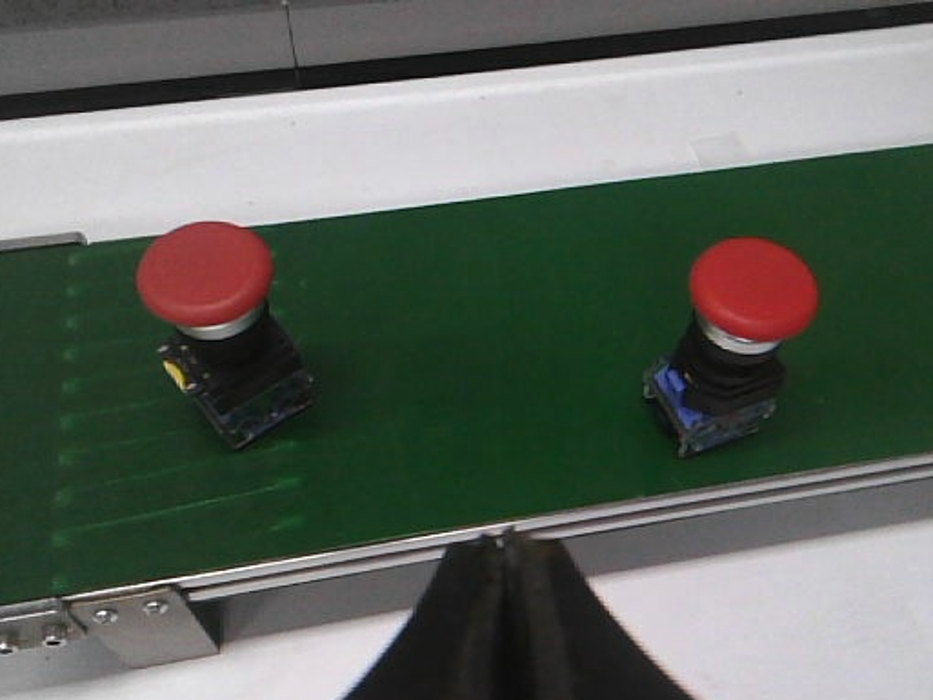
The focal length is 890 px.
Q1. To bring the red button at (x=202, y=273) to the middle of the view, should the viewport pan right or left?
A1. left

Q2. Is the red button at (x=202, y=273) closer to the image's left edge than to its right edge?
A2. yes

